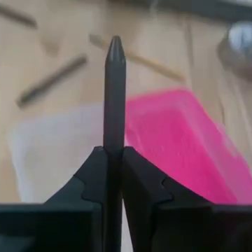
[request] Let me know the depth of the black pen at (113, 78). (Unit: mm)
[reply] Depth: 107 millimeters.
[request] Does the camera see the point at (160, 192) from a shorter distance than the point at (239, 71)?
[reply] Yes
[request] Depth estimate for the point at (195, 38), please. (Unit: mm)
[reply] 498 millimeters.
[request] Who's closer to the camera, the point at (180, 131) or the point at (224, 69)?
[reply] Pretty sure it's the point at (180, 131).
[request] Distance of the point at (194, 126) from the lens? (Unit: mm)
[reply] Roughly 354 millimeters.
